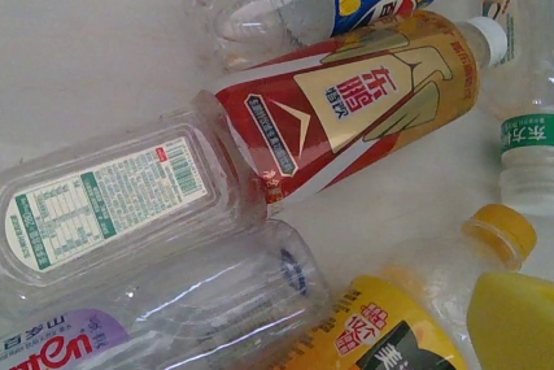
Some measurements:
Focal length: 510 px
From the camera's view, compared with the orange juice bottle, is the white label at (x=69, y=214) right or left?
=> Left.
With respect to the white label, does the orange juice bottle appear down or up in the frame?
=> Down.
